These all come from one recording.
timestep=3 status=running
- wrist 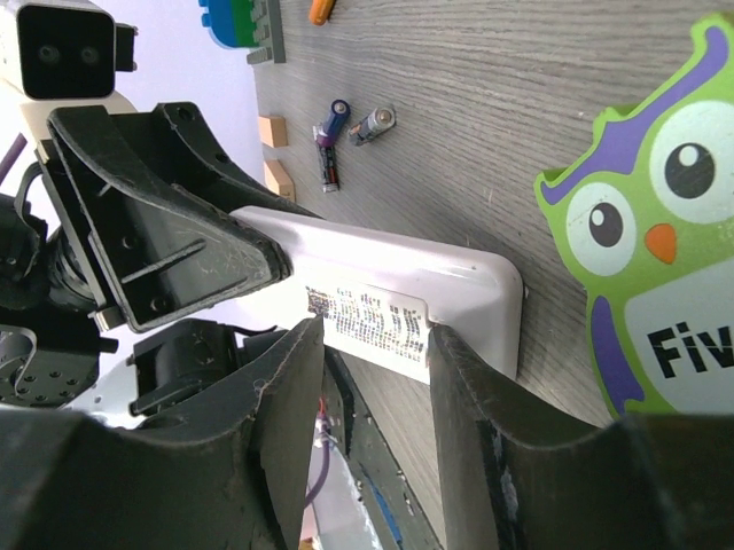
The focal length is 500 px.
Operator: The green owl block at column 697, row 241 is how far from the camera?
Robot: 7.1 centimetres
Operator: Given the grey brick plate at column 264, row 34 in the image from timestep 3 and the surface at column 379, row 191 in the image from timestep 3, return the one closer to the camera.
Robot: the surface at column 379, row 191 in the image from timestep 3
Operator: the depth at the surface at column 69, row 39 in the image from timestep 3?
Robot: 22.8 centimetres
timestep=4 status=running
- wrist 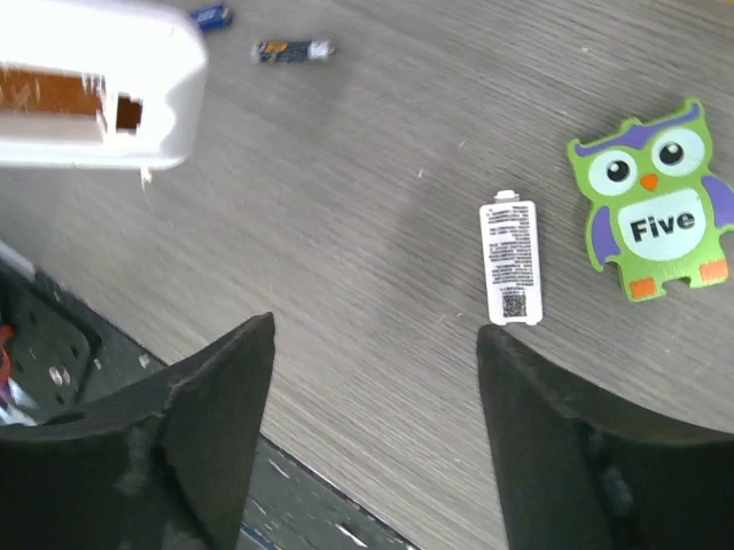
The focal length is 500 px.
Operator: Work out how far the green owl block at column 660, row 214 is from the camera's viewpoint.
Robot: 18.5 centimetres
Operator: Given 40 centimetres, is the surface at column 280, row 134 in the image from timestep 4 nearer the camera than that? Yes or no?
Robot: yes
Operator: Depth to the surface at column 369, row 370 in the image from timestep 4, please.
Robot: 26.0 centimetres
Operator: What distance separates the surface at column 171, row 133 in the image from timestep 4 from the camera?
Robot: 15.0 centimetres
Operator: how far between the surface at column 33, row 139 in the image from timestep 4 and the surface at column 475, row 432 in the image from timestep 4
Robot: 21.3 centimetres
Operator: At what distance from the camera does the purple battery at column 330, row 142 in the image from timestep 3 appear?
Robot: 30.1 centimetres
